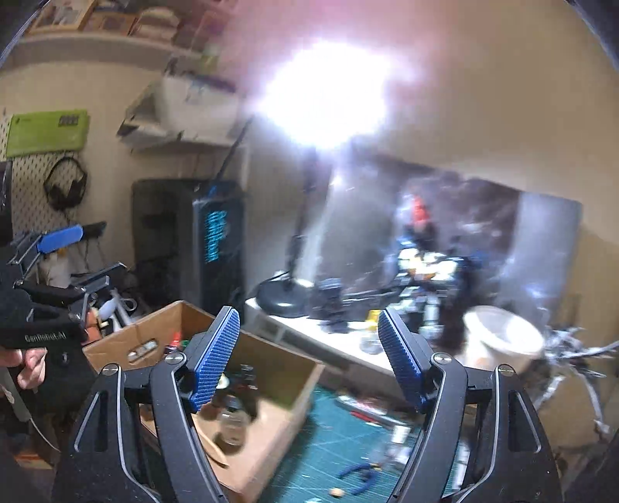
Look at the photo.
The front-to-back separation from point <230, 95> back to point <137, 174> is 205 mm.
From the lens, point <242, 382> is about 349 mm away.
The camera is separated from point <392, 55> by 433 mm.
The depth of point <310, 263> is 640 mm.
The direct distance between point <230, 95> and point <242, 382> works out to 698 mm.
